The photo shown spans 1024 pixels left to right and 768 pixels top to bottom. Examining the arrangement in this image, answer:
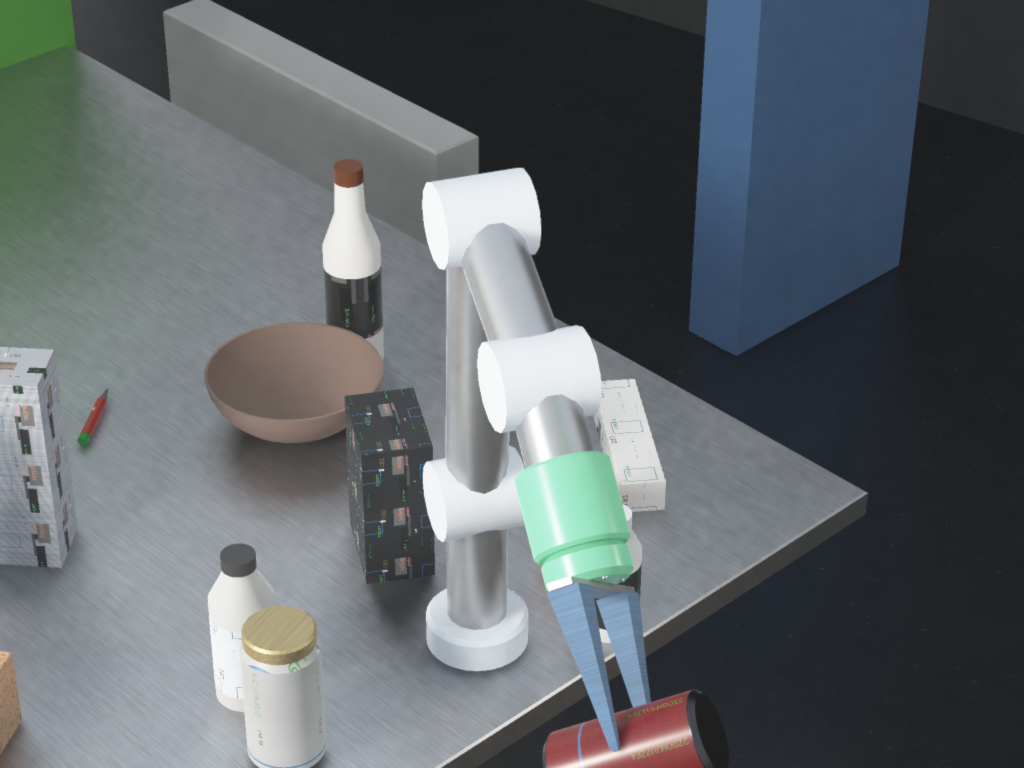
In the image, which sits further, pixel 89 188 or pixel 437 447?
pixel 89 188

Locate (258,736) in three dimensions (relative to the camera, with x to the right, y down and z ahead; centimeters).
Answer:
(-21.0, 29.2, 189.0)

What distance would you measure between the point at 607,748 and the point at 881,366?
217.5 centimetres

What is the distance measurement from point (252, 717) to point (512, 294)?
432mm

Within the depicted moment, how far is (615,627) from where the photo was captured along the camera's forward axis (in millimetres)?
1712

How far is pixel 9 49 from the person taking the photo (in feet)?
9.861

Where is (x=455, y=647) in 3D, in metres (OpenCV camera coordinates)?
(-0.050, 0.232, 2.006)

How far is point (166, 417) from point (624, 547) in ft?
2.631

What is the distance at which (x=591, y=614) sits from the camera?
1637mm

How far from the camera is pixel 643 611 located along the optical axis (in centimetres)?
209.1

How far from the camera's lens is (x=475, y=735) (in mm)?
1953

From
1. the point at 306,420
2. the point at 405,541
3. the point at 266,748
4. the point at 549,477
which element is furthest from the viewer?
the point at 306,420

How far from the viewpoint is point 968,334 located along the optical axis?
3.799 metres

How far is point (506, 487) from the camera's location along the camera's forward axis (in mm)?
1935

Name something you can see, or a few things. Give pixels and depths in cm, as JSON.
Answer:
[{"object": "jar", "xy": [283, 688], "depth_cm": 185.2}, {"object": "marker", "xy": [93, 419], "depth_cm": 232.3}]

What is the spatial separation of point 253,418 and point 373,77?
7.956 feet

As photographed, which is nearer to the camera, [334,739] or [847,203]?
[334,739]

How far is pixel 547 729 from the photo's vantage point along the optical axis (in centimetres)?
299.9
